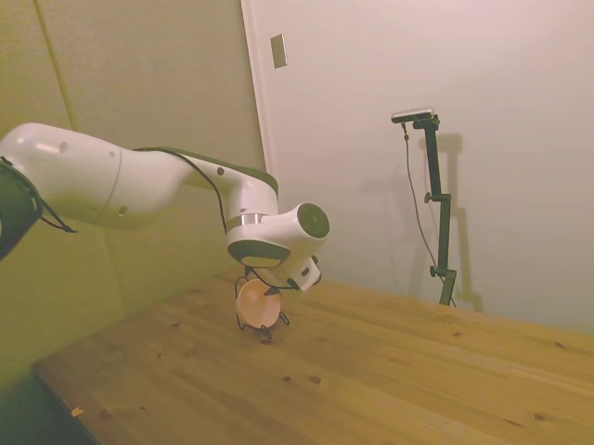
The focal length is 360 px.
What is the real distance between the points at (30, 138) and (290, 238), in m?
0.372
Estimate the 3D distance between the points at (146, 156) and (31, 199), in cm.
15.0
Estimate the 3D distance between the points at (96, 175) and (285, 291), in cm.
47.1
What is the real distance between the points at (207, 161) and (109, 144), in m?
0.161
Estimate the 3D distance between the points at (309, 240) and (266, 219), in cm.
8.0
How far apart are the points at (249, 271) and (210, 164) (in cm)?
34.4
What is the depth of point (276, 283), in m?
0.798
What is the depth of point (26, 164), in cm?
38.5
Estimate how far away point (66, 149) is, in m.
0.407
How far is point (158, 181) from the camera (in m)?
0.480
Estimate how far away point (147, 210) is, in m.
0.471
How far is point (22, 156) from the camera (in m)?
0.384
